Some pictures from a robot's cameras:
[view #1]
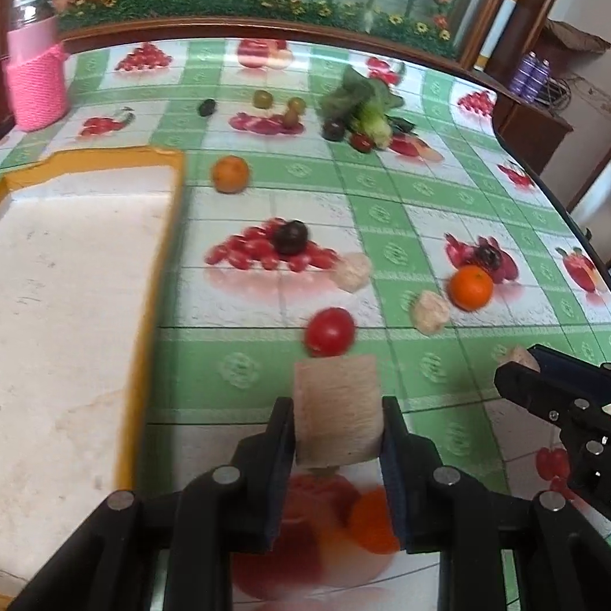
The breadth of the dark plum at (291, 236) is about 27 mm.
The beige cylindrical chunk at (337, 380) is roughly 26 mm across.
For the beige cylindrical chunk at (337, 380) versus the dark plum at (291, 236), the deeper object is the dark plum.
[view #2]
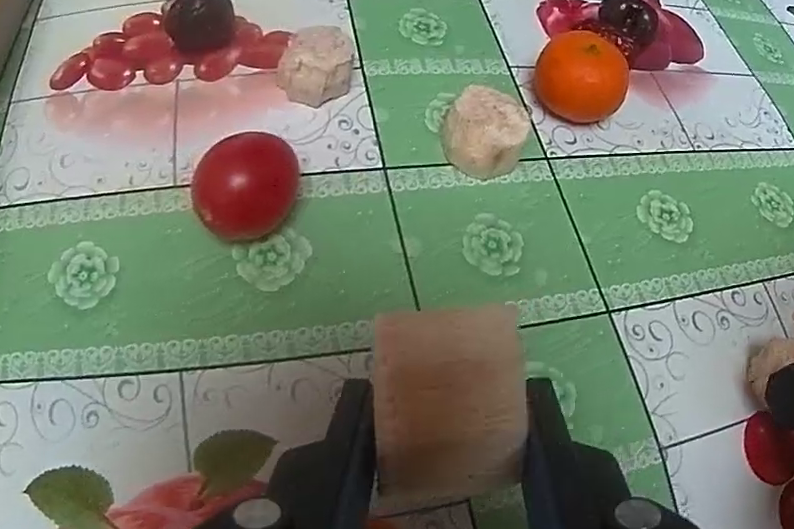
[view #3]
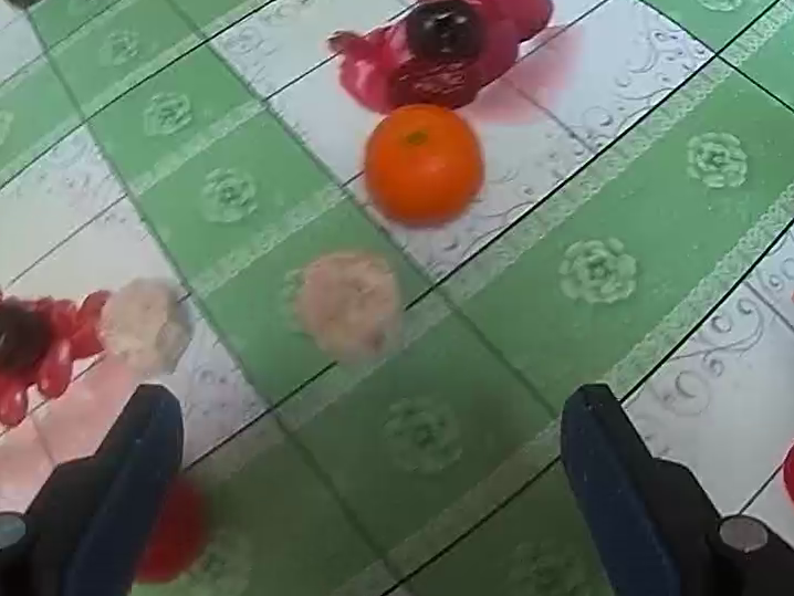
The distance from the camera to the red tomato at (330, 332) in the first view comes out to 195 mm.
